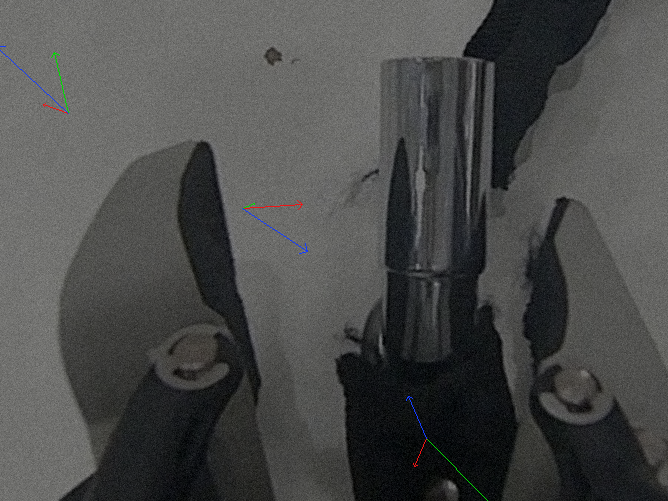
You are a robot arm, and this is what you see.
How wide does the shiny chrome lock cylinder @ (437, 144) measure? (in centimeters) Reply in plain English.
Maybe 1.5cm.

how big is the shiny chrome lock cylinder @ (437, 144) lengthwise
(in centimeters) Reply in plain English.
That's around 4.6cm.

